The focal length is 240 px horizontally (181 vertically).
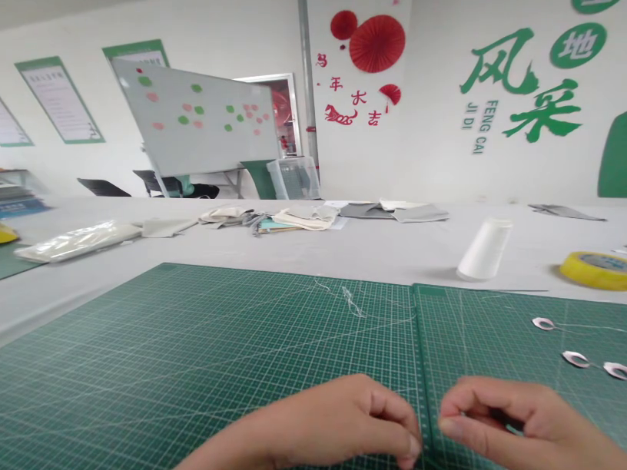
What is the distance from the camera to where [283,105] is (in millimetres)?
2965

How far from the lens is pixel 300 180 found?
2.792 m

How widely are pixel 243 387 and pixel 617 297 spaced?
0.668m

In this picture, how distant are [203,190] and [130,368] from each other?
4.439 metres

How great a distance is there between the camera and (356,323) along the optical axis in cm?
37.7

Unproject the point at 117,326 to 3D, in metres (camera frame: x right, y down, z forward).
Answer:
(-0.340, 0.211, 0.440)

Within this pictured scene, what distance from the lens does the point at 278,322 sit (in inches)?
15.56

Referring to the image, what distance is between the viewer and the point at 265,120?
2.672 meters

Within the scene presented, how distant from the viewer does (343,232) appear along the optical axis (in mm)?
772

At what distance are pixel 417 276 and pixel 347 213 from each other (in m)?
0.509

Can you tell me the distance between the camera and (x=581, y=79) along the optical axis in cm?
193.2

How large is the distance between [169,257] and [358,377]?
667mm

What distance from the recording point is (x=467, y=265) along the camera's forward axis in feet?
1.532

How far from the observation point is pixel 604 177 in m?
2.373

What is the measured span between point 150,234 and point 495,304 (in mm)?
1069

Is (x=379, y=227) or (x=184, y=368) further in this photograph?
(x=379, y=227)

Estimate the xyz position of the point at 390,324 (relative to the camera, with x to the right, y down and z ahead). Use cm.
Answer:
(12.5, 18.9, 36.7)

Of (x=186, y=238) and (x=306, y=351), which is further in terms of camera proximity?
(x=186, y=238)

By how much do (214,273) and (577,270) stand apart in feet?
2.608

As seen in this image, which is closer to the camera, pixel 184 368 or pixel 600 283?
pixel 184 368

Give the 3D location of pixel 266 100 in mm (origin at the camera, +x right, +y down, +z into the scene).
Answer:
(-478, -1861, 2574)

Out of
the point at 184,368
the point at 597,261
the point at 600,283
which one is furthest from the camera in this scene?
the point at 597,261

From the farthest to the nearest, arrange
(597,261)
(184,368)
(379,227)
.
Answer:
(379,227) → (597,261) → (184,368)
